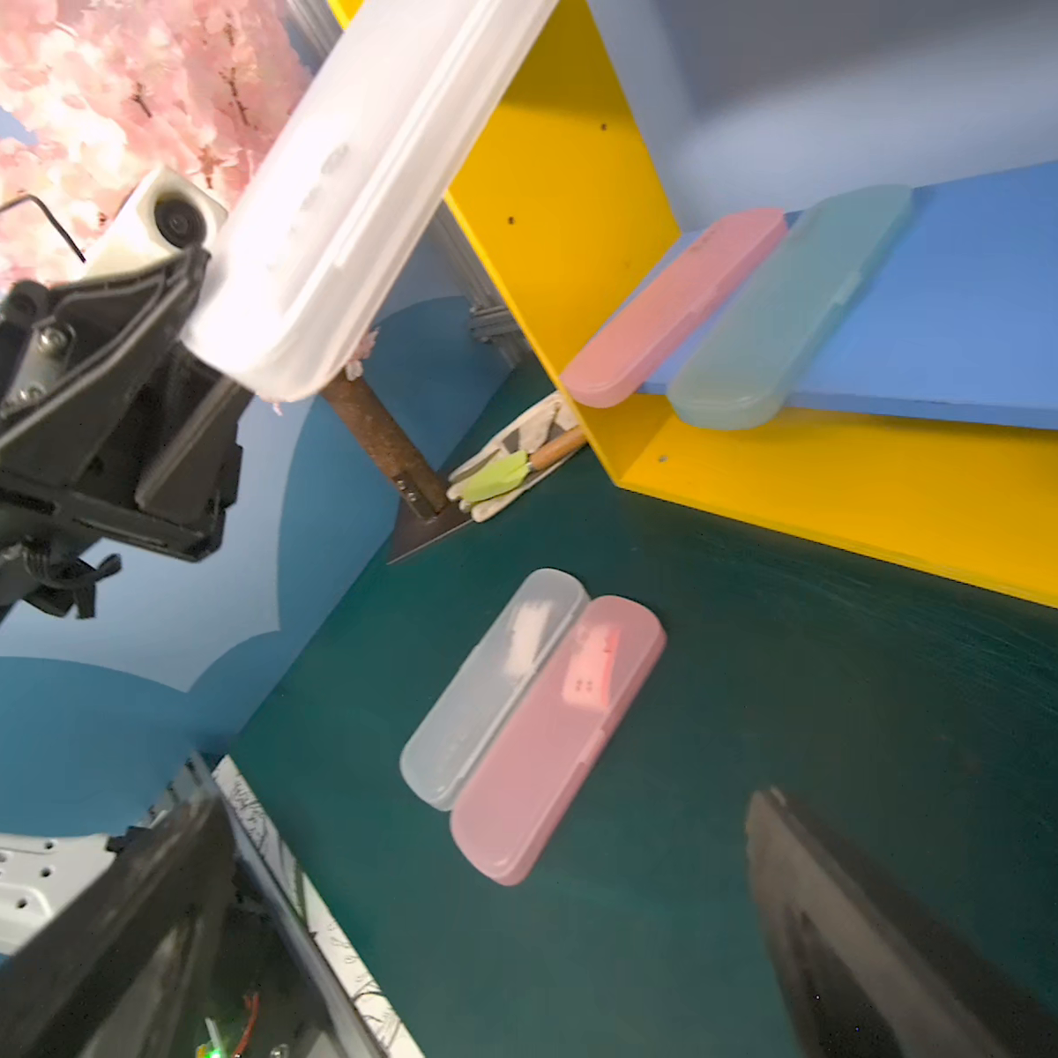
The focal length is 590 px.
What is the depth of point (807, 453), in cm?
49.9
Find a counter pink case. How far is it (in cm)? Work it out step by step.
Location: (524, 784)
Endpoints: (514, 710), (596, 759)
Apparent size = sqrt((596 - 514)**2 + (759 - 710)**2) = 96 px
Physical size ~ 7.7 cm
Depth = focal length * physical size / apparent size = 590 * 7.7 / 96 = 47.3 cm
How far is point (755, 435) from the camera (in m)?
0.548
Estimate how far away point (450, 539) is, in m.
0.740
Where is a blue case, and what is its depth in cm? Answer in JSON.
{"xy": [741, 372], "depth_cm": 36.9}
